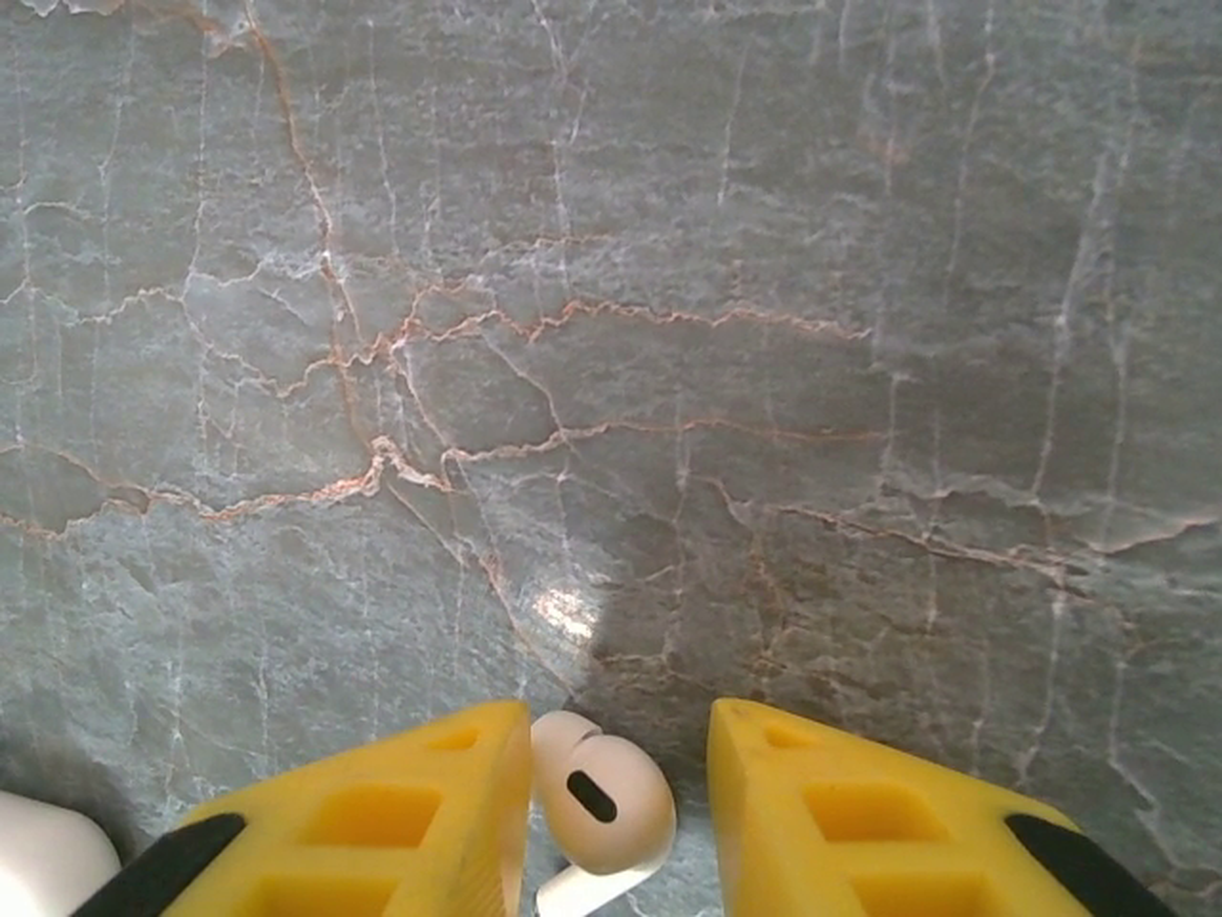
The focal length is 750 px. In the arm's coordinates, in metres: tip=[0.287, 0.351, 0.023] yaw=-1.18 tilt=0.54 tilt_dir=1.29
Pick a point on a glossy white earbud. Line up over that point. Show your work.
Glossy white earbud: at (604, 797)
Where the gripper would land: (621, 733)
Error right in the image ≈ 0.001 m
Error up in the image ≈ -0.006 m
Image right, in the arm's axes = (cos(yaw), sin(yaw)) = (cos(-1.18), sin(-1.18)) = (0.381, -0.925)
Image up, in the arm's axes = (-sin(yaw), cos(yaw)) = (0.925, 0.381)
Move = error right × image right + error up × image up = 0.001 × (0.381, -0.925) + (-0.006) × (0.925, 0.381) = (-0.005, -0.003) m
New position = tip + move = (0.287, 0.351) + (-0.005, -0.003) = (0.282, 0.348) m
Length of the move = √((-0.005)² + (-0.003)²) = 0.006 m
Lined up before the move (within 0.02 m)? 0.006 < 0.02, so yes
